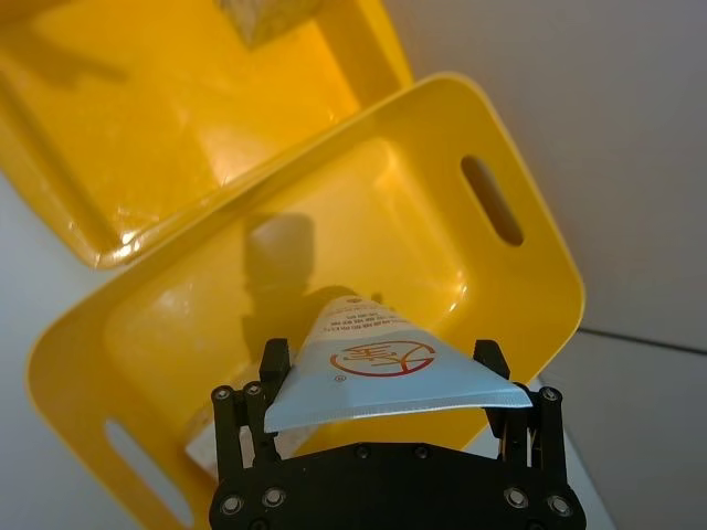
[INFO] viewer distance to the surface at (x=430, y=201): 385 mm
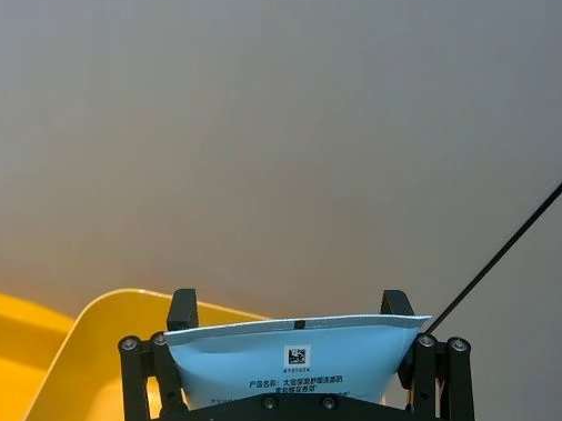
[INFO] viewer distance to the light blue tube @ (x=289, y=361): 127 mm
